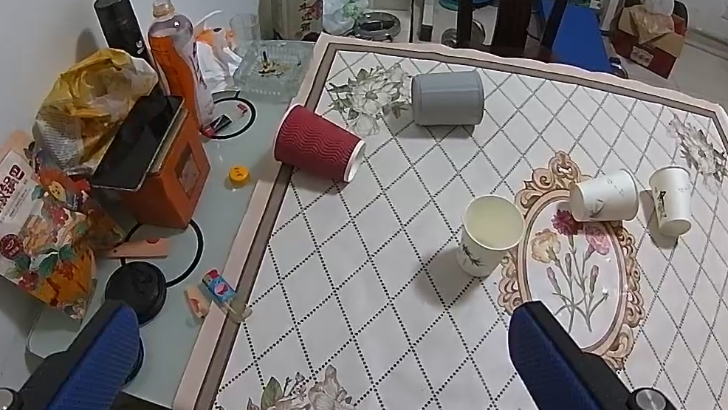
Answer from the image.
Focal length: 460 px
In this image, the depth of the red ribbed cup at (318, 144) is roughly 24.1 in.
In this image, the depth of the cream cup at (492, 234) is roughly 18.8 in.
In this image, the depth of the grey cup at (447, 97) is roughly 25.9 in.
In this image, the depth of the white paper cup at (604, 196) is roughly 21.1 in.
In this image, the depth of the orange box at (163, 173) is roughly 21.1 in.
